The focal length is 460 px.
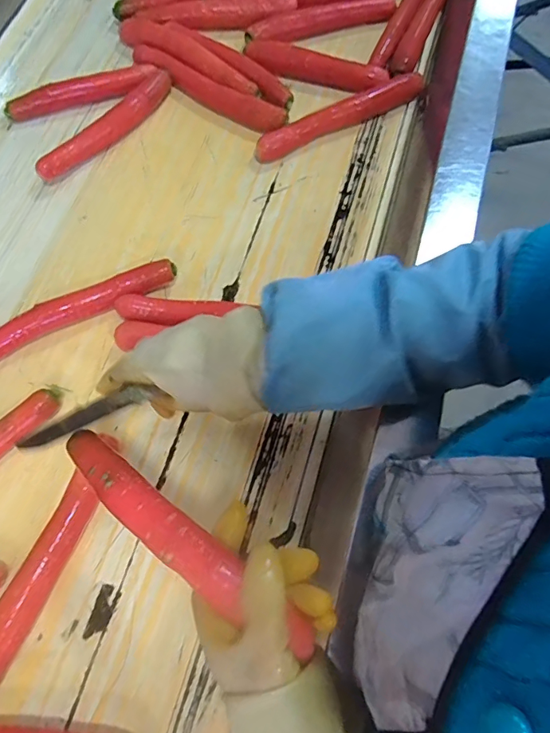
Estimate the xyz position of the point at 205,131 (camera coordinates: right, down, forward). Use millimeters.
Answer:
(-101, -337, 651)

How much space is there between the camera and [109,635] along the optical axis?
0.442 metres

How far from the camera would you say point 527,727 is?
166 mm

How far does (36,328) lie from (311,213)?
382 millimetres

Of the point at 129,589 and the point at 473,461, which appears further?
the point at 129,589

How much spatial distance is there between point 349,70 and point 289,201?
23.2 centimetres

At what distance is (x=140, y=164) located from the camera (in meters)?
0.625

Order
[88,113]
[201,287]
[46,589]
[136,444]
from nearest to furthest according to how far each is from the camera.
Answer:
[46,589] → [136,444] → [201,287] → [88,113]

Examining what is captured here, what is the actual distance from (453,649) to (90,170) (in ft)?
2.162

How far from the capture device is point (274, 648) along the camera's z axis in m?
0.275

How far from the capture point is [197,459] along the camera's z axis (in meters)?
0.490

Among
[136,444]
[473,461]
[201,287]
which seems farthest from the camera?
[201,287]

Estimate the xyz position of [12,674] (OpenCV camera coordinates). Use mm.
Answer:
(-255, 298, 427)

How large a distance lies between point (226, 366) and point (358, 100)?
490mm

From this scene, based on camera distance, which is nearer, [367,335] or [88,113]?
[367,335]

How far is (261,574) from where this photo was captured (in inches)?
11.81

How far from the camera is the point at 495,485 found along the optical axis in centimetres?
21.0

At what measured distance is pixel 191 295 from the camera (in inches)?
22.19

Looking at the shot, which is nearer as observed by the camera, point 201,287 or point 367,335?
point 367,335

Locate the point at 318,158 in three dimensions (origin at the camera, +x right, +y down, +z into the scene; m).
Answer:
(0.058, -0.288, 0.642)

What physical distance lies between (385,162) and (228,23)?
33.0 centimetres

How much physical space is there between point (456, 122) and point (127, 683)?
676 millimetres

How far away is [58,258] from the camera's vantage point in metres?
0.575
